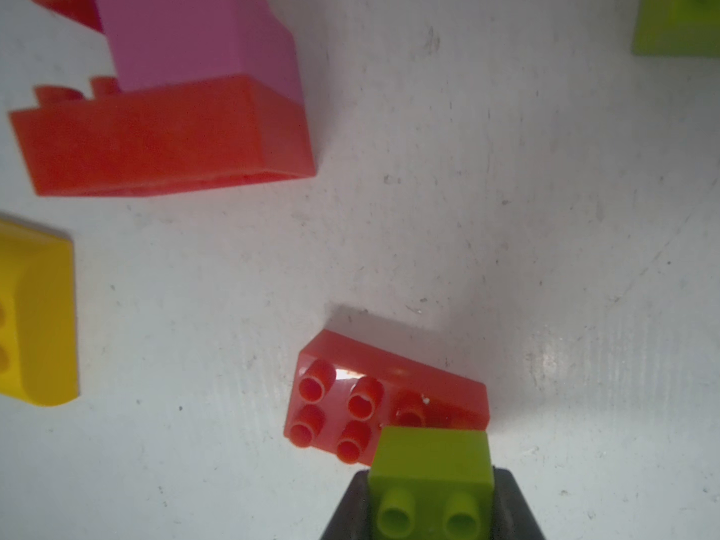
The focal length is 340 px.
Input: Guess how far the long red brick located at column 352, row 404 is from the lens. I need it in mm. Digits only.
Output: 103
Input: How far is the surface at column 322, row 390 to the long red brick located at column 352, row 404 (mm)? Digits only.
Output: 10
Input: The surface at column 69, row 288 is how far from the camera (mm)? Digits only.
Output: 140
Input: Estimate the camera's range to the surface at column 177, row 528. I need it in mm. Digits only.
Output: 160
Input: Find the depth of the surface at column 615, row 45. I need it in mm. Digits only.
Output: 86
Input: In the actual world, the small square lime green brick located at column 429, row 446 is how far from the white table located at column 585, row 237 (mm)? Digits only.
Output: 76
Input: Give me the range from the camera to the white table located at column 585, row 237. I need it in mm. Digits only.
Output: 97
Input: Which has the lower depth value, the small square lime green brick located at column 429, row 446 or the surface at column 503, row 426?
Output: small square lime green brick located at column 429, row 446
